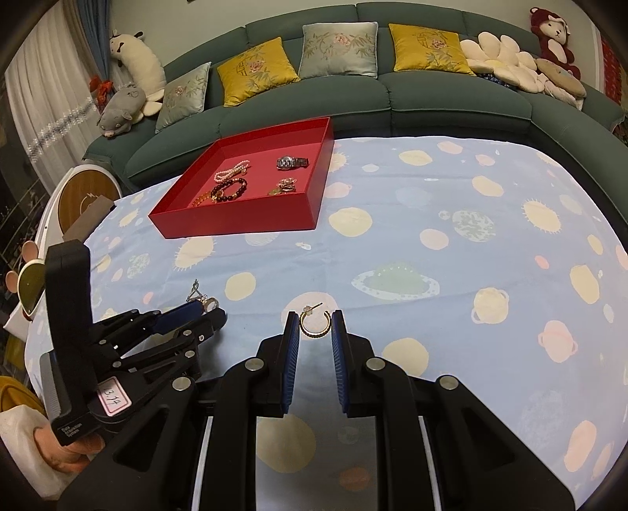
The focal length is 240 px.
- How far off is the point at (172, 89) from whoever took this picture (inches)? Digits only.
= 42.4
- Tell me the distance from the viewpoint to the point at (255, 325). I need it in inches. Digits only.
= 7.8
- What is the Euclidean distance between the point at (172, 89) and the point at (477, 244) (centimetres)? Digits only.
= 174.2
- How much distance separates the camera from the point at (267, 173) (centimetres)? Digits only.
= 37.5
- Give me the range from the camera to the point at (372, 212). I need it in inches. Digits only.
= 10.2
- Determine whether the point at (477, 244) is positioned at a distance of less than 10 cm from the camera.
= Nope.
